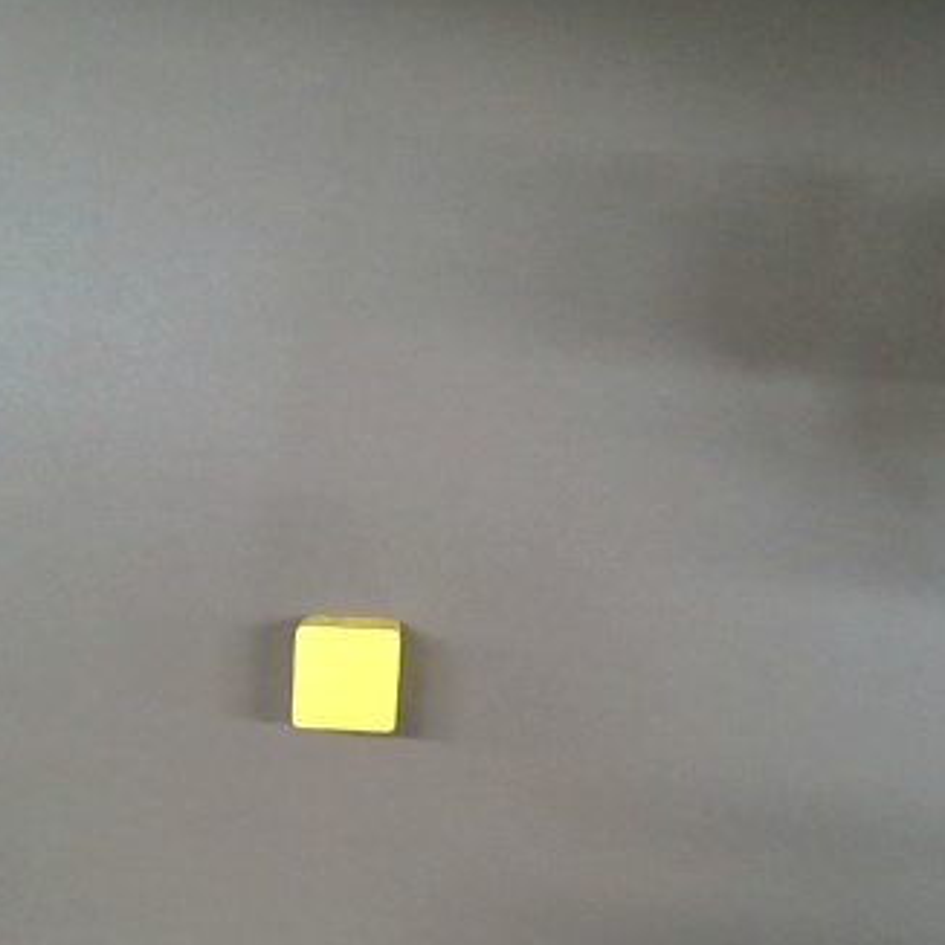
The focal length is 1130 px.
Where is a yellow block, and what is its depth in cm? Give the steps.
Position in the image: (343, 676)
Edge pixels: (347, 618), (347, 729)
Size in pixels = 729 - 618 = 111 px
Real size: about 5.3 cm
Depth = focal length * real size / size in pixels = 1130 * 5.3 / 111 = 54.0 cm
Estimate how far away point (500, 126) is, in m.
0.549
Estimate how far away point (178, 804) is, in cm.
59.6
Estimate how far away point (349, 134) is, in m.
0.552
